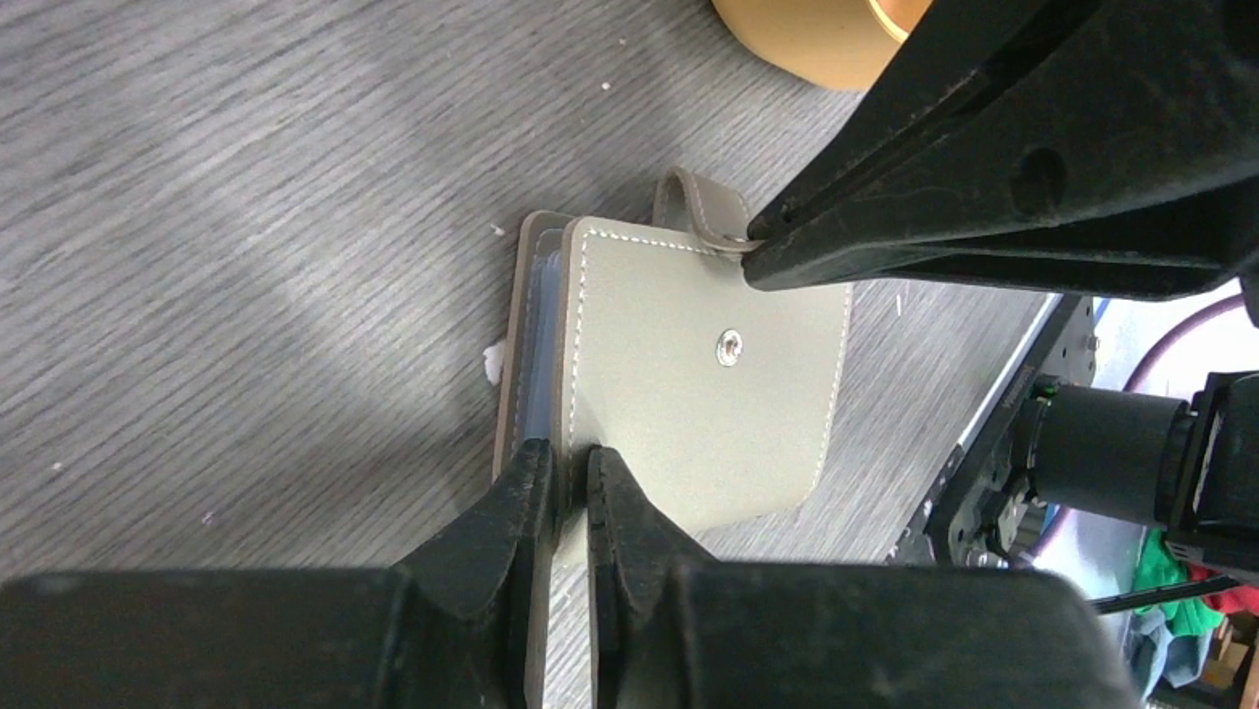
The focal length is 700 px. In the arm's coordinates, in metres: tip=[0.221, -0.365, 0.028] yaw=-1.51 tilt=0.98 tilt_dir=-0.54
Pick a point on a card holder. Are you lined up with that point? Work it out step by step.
Card holder: pixel (699, 387)
Spot straight below the gripper: (525, 447)
Offset right in the image ≈ 0.034 m
Offset up in the image ≈ 0.014 m
Image right, in the arm's axes = (cos(yaw), sin(yaw)) = (cos(-1.51), sin(-1.51)) = (0.061, -0.998)
Image up, in the arm's axes = (-sin(yaw), cos(yaw)) = (0.998, 0.061)
Move = offset right · image right + offset up · image up = 0.034 · (0.061, -0.998) + 0.014 · (0.998, 0.061) = (0.016, -0.033) m
Target = tip + move = (0.221, -0.365) + (0.016, -0.033) = (0.237, -0.398) m
Distance to move = √(0.016² + (-0.033)²) = 0.037 m
Lined up (within 0.02 m)? 0.037 ≥ 0.02, so no
